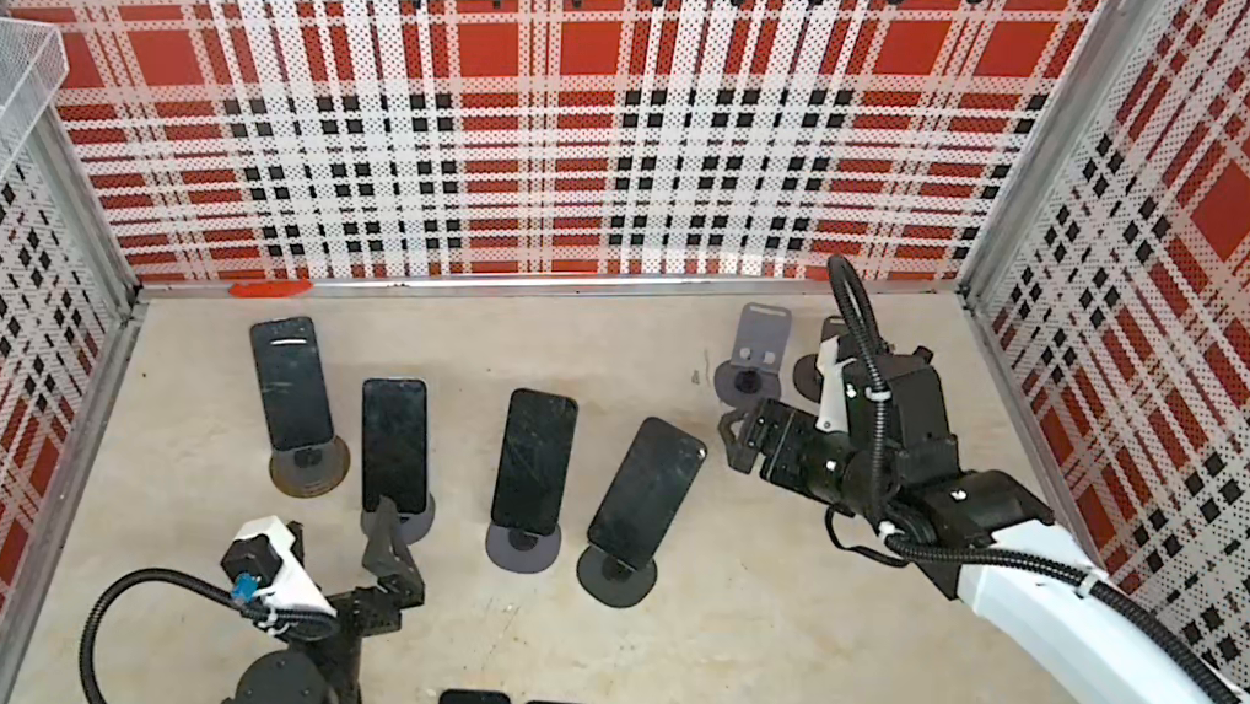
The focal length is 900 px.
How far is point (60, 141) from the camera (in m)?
1.069
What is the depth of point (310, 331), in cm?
97.5
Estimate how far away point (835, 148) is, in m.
1.126
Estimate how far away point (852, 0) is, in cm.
96.4
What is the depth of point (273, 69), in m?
1.025
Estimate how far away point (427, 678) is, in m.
0.895
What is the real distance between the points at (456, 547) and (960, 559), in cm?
55.1
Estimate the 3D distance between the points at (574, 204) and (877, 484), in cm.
68.7
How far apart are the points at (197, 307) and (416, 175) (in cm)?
35.8
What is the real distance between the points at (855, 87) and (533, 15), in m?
0.388
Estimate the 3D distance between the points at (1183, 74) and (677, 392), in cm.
60.8
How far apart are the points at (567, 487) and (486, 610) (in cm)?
15.7
